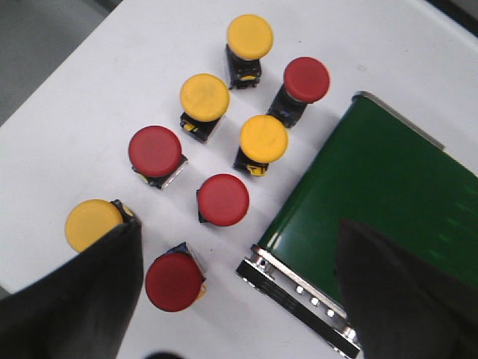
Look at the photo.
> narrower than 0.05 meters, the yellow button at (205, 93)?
Yes.
